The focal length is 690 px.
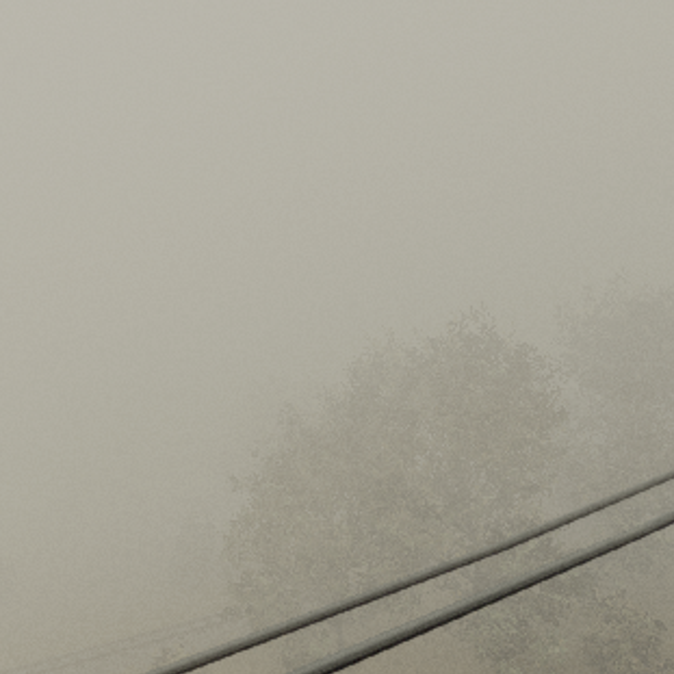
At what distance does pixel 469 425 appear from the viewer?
97.1 feet

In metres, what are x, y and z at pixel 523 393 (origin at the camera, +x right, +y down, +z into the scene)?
(8.23, 2.43, 30.93)

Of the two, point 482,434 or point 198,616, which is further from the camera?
point 198,616

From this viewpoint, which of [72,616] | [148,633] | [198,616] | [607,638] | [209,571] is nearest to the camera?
[607,638]

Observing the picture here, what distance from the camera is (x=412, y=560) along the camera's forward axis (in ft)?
99.6

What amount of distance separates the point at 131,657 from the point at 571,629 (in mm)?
22038

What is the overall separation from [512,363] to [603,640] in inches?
465

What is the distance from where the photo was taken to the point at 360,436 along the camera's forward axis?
32.1 metres

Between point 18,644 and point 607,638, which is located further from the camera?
point 18,644

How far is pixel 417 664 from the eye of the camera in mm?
33487

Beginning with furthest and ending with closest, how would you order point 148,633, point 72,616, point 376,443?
point 72,616 → point 148,633 → point 376,443

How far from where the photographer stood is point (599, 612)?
29444mm

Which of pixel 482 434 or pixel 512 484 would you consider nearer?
pixel 482 434

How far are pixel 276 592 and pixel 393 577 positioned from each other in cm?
546

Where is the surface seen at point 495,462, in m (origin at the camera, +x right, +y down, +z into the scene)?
(7.15, 5.59, 31.97)

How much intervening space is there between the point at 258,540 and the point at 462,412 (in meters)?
10.7
